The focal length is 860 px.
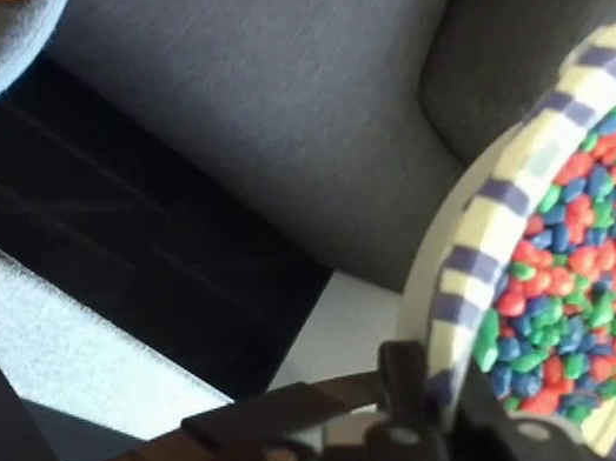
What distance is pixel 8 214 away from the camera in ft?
4.10

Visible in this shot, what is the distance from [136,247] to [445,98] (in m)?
0.55

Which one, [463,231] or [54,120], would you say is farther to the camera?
[54,120]

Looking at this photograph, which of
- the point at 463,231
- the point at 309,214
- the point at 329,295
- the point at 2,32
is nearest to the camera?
the point at 463,231

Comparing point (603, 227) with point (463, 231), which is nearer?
point (463, 231)

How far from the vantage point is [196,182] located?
145.4cm

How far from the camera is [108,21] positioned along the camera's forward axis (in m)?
0.95

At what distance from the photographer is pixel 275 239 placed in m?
1.60

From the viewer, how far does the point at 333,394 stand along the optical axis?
0.30 meters

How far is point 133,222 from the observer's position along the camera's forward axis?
4.586 ft

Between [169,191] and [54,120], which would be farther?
[169,191]

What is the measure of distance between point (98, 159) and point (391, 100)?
0.46 metres

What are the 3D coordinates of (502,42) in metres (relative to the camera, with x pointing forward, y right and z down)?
(1.173, 0.256, -0.248)

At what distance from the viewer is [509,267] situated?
199 millimetres

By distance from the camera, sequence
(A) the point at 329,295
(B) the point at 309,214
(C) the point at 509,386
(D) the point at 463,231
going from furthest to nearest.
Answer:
(A) the point at 329,295 > (B) the point at 309,214 > (C) the point at 509,386 > (D) the point at 463,231

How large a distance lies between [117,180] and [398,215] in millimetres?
443

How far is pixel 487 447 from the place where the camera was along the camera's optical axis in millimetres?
132

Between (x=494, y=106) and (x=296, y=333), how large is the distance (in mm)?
700

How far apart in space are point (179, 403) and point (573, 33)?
2.278 ft

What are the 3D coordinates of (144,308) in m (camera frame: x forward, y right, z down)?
(1.459, -0.280, 0.134)

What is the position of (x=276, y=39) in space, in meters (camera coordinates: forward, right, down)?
(1.039, -0.039, -0.226)

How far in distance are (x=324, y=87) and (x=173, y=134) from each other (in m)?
0.21

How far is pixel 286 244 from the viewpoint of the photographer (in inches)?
63.56
